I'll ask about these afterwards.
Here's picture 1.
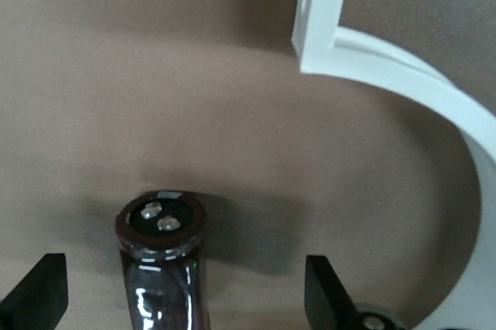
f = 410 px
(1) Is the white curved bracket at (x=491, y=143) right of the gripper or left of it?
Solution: Right.
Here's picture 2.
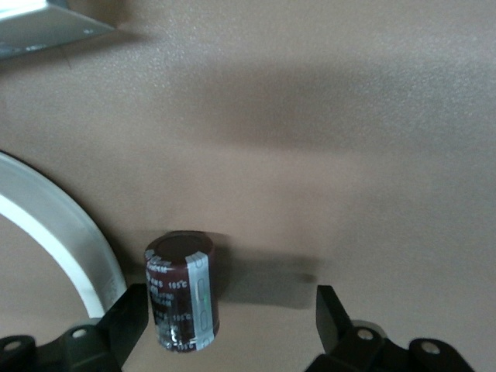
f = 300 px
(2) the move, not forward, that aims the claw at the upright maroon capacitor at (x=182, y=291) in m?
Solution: Left: 0.017 metres and up: 0.024 metres.
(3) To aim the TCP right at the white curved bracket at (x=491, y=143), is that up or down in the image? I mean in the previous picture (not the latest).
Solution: Up.
